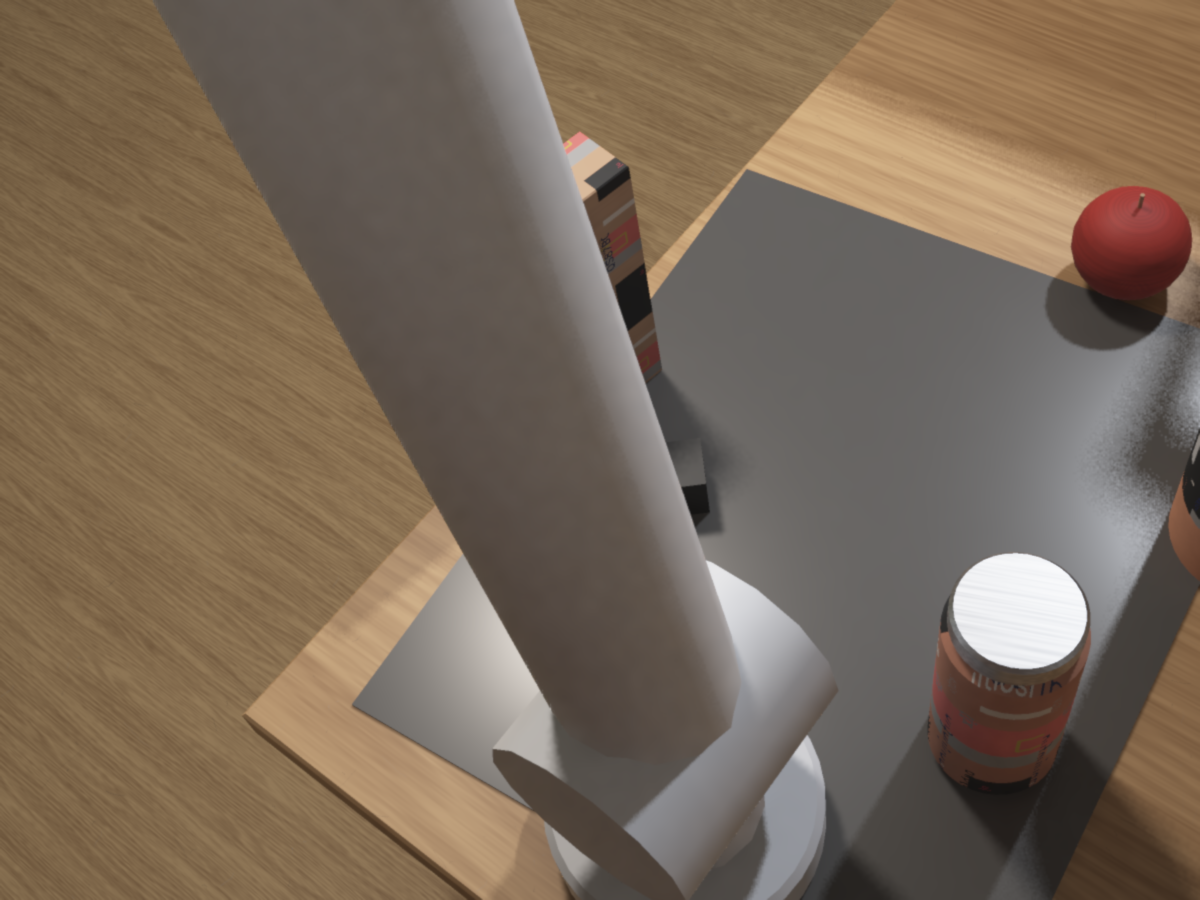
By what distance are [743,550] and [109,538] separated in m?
1.204

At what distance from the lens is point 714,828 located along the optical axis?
0.619 meters

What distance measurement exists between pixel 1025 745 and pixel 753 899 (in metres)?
0.147

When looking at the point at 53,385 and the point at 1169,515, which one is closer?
the point at 1169,515

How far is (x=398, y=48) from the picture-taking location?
1.124 ft

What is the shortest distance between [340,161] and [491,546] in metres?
0.169

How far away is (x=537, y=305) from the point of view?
416mm

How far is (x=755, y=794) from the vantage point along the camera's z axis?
2.091ft

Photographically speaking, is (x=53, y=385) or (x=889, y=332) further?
(x=53, y=385)

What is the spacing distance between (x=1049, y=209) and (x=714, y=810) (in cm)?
51.8

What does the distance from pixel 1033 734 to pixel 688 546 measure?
0.238 m

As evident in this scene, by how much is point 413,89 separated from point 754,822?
0.462m

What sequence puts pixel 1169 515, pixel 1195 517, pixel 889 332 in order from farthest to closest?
pixel 889 332
pixel 1169 515
pixel 1195 517

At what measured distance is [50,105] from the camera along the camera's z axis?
230.5cm

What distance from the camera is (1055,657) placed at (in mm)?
634

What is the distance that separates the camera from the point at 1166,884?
717 mm

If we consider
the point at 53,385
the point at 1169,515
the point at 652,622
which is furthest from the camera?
the point at 53,385

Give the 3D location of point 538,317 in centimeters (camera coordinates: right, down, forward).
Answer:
(-1.7, -3.7, 41.9)

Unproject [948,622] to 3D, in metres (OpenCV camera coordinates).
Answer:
(0.154, 0.076, 0.658)

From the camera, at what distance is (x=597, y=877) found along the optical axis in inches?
28.28

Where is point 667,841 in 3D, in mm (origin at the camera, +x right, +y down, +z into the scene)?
(27, 159, 604)

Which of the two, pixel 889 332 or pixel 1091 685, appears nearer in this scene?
pixel 1091 685

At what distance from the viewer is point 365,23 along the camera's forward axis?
0.336 m
